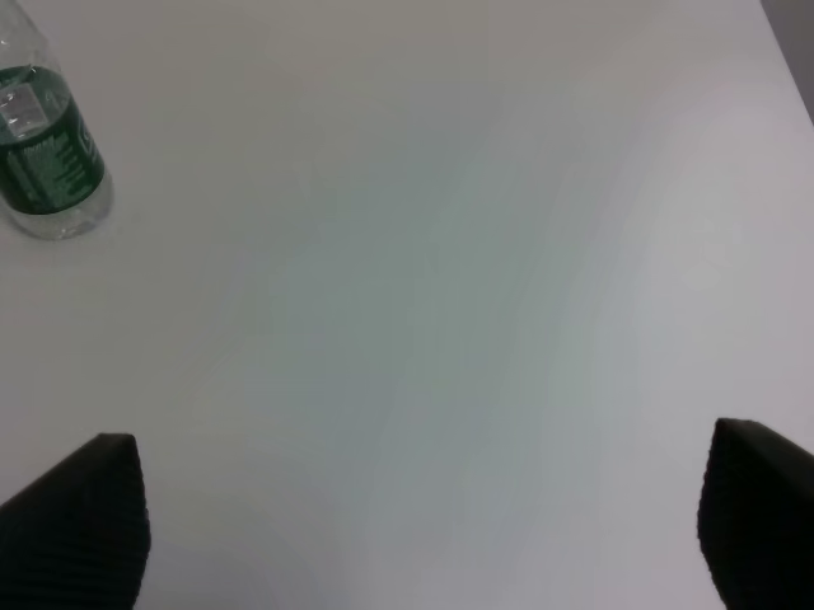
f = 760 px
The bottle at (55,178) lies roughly 0.301 m from the fingertips.
